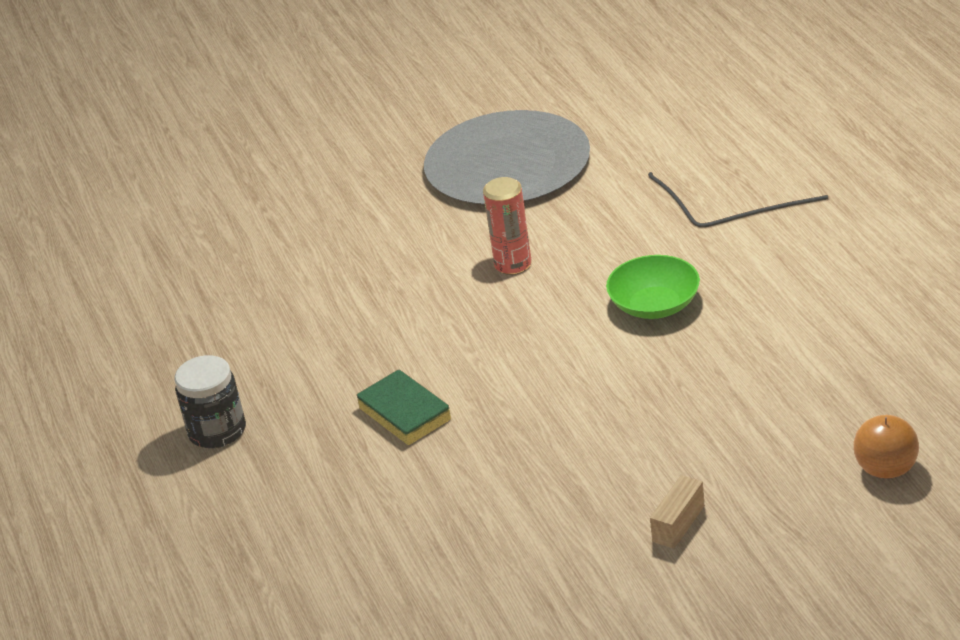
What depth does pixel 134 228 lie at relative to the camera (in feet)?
10.25

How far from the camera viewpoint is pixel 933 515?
95.94 inches

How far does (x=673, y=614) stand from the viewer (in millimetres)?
2365

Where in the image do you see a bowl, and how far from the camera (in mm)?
[653, 285], 2845 mm

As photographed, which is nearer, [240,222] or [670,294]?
[670,294]

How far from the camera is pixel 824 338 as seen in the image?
2717mm

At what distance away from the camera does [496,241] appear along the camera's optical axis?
2881 mm

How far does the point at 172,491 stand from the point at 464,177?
73.6cm

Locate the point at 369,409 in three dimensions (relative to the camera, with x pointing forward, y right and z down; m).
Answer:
(2.697, -0.143, 0.116)

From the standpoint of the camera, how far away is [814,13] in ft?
11.05

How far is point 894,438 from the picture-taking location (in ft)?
8.05

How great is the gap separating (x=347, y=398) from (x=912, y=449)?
74.2cm

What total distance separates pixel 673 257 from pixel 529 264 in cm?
20.9

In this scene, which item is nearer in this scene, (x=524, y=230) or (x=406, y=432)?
(x=406, y=432)

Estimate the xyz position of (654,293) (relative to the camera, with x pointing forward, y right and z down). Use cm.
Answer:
(283.2, 23.7, -3.6)

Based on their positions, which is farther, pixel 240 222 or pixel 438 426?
pixel 240 222

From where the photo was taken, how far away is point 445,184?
3.09 meters

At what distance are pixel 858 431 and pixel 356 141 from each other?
1.07m
